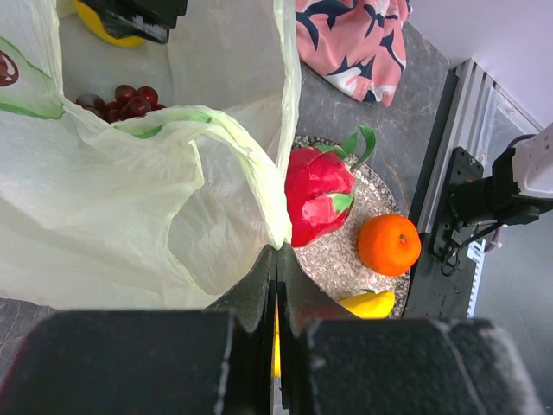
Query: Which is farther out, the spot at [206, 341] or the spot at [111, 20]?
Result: spot at [111, 20]
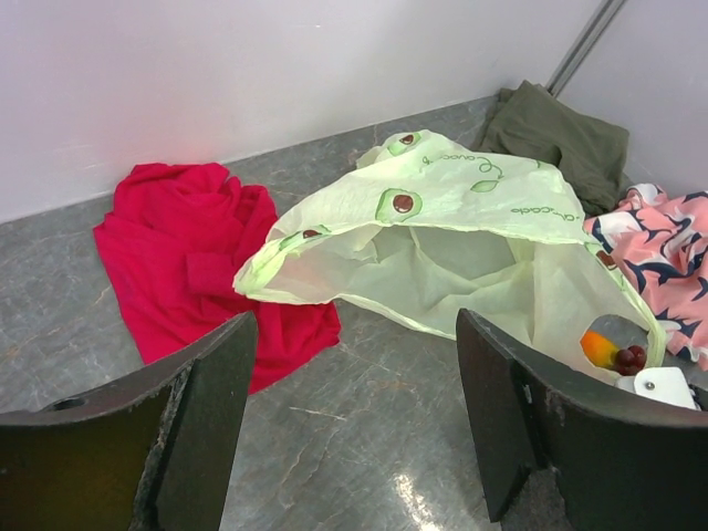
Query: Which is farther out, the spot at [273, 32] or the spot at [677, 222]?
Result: spot at [677, 222]
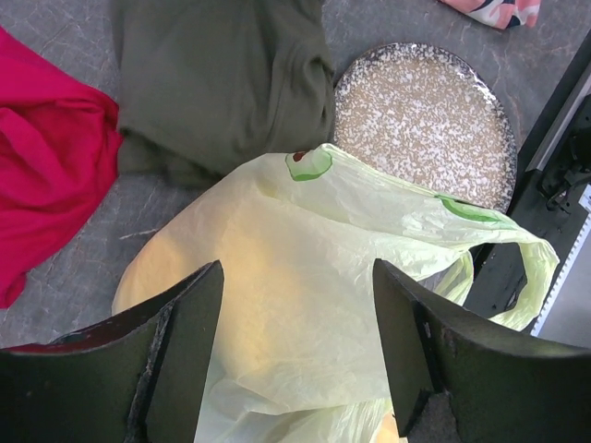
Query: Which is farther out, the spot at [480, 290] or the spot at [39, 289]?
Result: spot at [480, 290]
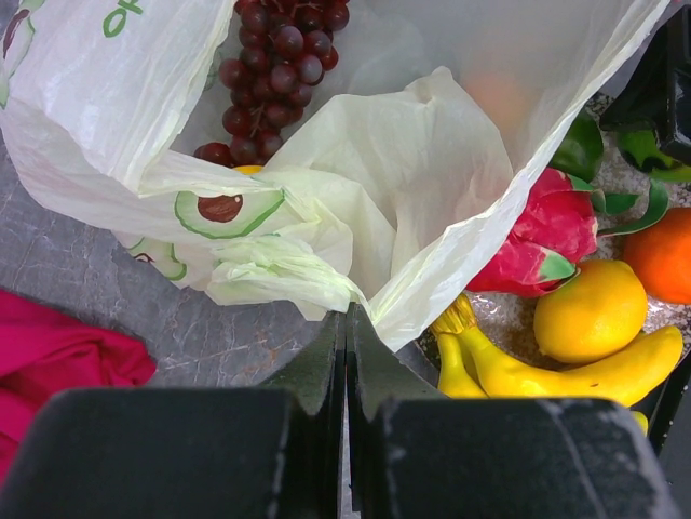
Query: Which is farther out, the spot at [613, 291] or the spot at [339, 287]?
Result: spot at [613, 291]
